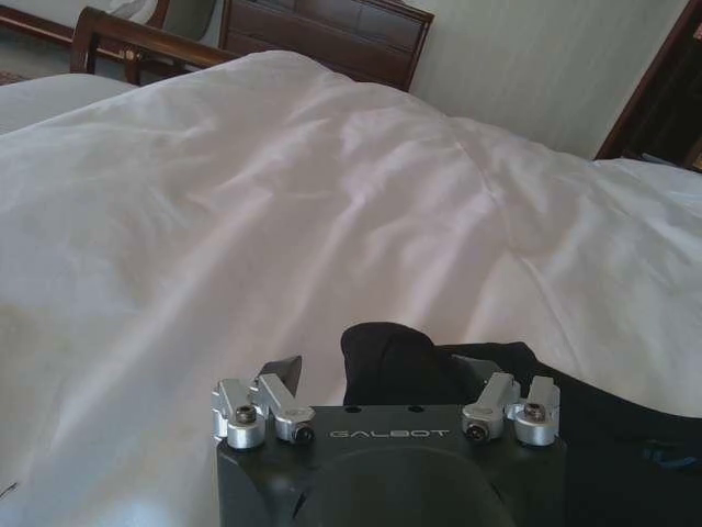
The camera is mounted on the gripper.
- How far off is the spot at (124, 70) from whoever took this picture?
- Approximately 240.4 cm.
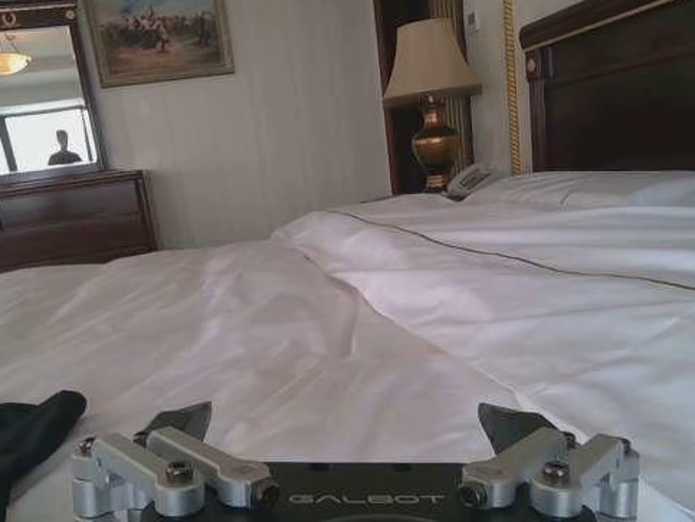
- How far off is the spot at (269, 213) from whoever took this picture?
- Approximately 372.6 cm.
